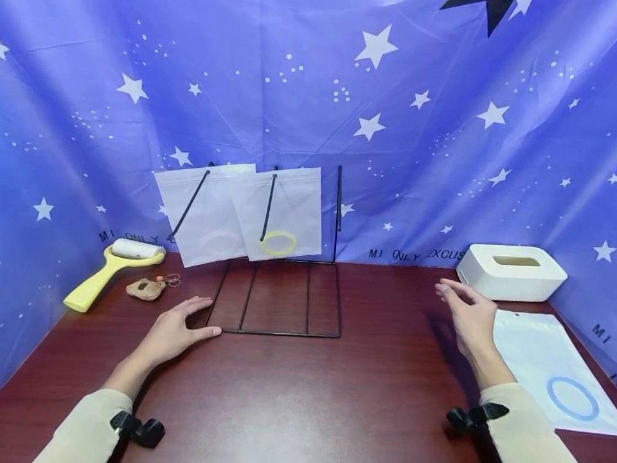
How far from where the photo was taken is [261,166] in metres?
0.540

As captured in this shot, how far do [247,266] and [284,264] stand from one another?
0.281ft

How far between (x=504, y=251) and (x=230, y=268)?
2.039 feet

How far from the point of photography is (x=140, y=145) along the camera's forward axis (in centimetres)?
54.4

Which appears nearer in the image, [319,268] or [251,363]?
[251,363]

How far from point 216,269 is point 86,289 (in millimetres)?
241

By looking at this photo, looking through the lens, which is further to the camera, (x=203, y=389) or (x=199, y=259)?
(x=199, y=259)

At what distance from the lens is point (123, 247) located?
67.9cm

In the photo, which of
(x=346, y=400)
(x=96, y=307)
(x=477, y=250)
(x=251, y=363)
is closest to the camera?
(x=346, y=400)

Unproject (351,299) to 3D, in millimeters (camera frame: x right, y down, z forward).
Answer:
(93, 161, 638)

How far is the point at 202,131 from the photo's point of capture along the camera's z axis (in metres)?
0.504

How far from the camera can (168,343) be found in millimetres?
483

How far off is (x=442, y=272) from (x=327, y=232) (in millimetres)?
314

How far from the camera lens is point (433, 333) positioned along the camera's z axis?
585mm

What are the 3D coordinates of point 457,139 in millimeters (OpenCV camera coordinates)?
(279, -191, 554)

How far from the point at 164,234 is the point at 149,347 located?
307mm

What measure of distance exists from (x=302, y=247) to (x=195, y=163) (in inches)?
11.12

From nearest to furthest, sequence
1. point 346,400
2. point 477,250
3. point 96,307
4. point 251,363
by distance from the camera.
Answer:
point 346,400 < point 251,363 < point 96,307 < point 477,250

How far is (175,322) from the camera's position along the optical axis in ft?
1.683

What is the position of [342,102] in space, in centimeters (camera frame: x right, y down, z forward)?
(5.1, -21.5, 45.0)

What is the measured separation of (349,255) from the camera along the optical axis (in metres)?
0.724

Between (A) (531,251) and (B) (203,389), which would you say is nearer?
(B) (203,389)

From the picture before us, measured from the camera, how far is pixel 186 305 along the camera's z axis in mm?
552
